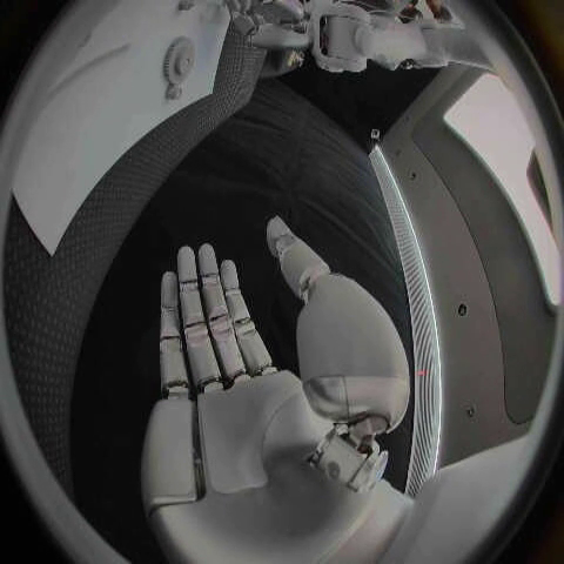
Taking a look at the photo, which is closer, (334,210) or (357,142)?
(334,210)

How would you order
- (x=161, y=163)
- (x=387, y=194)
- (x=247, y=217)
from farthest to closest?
(x=387, y=194)
(x=247, y=217)
(x=161, y=163)

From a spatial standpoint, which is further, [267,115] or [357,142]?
[357,142]

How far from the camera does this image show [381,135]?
4.511 ft

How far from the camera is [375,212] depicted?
1121mm

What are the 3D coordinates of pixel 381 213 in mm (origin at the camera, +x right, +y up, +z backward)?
(907, 481, -1169)

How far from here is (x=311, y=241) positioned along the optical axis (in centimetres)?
75.3

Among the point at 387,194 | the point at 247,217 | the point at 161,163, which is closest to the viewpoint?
the point at 161,163

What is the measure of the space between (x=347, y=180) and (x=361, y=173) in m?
0.333

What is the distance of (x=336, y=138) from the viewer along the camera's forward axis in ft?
4.034

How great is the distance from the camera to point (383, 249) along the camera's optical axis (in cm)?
102.0

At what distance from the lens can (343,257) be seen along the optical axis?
814 mm

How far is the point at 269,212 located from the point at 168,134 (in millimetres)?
527

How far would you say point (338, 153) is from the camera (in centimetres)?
113.8

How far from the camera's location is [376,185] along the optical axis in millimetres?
1313

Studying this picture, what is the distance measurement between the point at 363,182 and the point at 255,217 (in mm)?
1111

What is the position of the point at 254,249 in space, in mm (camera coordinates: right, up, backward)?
(-90, 100, -608)

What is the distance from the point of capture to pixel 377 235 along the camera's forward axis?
1036mm

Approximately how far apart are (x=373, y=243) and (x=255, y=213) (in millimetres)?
821

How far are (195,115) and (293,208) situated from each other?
1.897 feet

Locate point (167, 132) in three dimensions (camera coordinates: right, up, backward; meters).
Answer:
(-0.189, 0.206, -0.186)

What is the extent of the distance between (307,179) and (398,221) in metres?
0.954

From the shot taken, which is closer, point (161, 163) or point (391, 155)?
point (161, 163)
